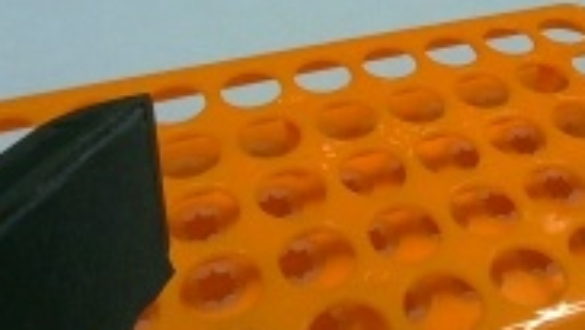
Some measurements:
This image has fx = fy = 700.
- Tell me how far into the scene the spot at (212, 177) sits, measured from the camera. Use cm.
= 19.2
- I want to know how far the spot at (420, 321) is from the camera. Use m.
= 0.163
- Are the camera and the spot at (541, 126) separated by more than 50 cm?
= No
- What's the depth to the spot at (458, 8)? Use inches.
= 13.1
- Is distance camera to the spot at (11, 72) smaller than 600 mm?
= Yes
